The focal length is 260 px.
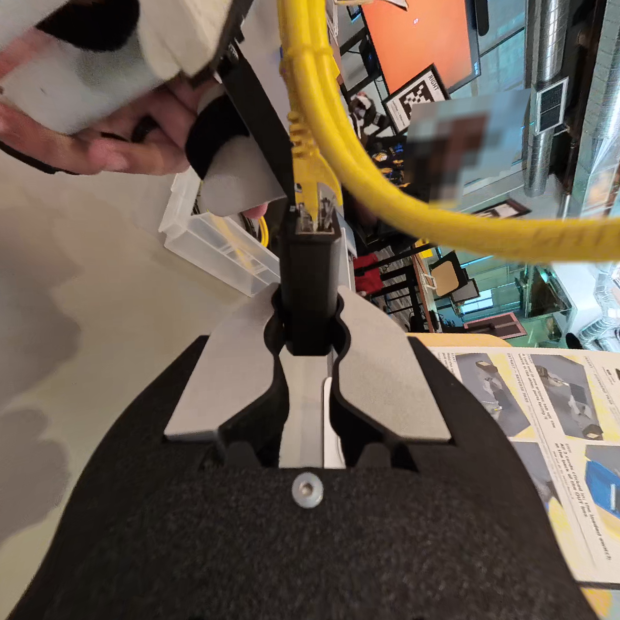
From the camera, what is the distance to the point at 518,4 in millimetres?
3450

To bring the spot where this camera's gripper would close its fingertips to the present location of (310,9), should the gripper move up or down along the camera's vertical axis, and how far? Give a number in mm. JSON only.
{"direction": "up", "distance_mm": 58}

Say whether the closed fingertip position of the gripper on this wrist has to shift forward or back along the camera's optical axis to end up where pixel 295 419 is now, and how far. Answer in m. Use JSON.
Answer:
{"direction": "forward", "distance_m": 0.257}

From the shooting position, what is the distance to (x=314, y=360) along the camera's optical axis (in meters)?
0.494

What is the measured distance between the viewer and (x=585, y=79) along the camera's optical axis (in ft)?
10.992

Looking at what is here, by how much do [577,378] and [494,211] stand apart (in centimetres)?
80.1

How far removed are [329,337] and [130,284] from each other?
0.234 metres

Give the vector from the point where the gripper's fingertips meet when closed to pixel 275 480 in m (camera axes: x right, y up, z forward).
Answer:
(-0.006, -0.043, -0.093)

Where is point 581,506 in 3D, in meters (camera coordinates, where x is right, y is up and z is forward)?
(0.337, -0.244, 0.323)

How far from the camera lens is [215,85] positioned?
0.132 m

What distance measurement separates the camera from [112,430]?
2.46 inches

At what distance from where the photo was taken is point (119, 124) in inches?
5.46

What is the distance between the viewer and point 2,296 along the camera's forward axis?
0.585 feet

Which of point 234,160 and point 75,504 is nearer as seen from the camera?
point 75,504

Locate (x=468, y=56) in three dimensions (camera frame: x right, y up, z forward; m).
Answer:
(1.754, 2.811, 2.886)

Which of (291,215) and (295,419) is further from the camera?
(295,419)

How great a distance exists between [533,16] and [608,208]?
2.759 metres

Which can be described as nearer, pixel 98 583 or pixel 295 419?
pixel 98 583

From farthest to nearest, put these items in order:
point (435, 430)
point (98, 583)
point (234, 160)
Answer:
1. point (234, 160)
2. point (435, 430)
3. point (98, 583)

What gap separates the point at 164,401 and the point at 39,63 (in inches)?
5.07

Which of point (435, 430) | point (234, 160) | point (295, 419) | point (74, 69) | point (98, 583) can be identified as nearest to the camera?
point (98, 583)

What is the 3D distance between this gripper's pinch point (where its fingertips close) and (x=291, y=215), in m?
0.054

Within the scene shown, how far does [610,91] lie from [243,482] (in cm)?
449.9

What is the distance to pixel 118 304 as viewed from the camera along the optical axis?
23.7 cm

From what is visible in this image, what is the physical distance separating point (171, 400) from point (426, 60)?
166.12 inches

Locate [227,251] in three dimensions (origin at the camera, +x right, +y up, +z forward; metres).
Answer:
(-0.094, 0.066, 0.296)

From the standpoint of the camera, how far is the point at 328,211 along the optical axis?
8.8 cm
